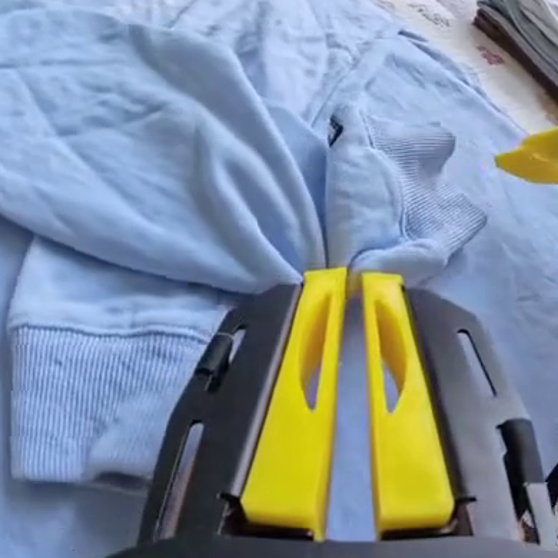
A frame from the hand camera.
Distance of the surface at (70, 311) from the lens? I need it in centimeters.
About 23.4cm.
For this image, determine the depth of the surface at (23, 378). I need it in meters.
Looks like 0.201m.
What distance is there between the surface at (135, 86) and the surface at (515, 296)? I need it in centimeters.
They're about 40.9cm apart.
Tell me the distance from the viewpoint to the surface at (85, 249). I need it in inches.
About 10.2in.
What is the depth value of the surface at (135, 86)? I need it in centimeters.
Roughly 35.7cm.
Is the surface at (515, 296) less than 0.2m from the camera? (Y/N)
N
